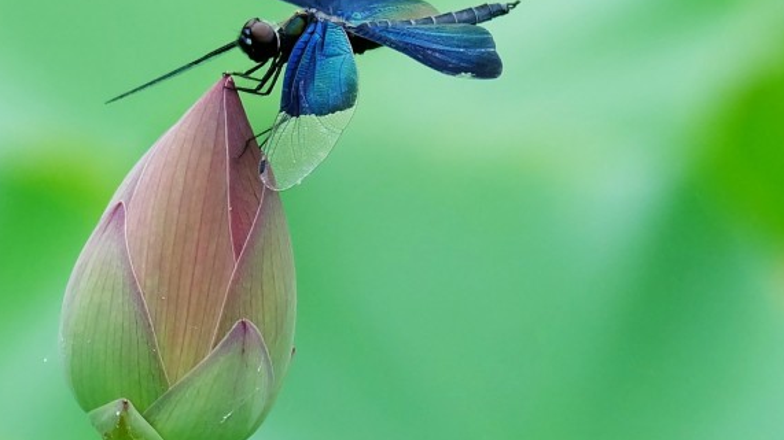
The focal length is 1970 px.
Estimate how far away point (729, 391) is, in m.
0.362
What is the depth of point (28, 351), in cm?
35.4
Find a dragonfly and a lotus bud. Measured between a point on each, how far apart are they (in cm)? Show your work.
Dragonfly: at (334, 66), depth ≈ 28.7 cm
Lotus bud: at (184, 295), depth ≈ 25.4 cm
Gap across the image ≈ 3.6 cm
Depth gap = 28.7 − 25.4 = 3.3 cm
Straight-line distance = √(gap across the image² + depth gap²) = √(3.6² + 3.3²) = 4.9 cm
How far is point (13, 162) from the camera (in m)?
0.362
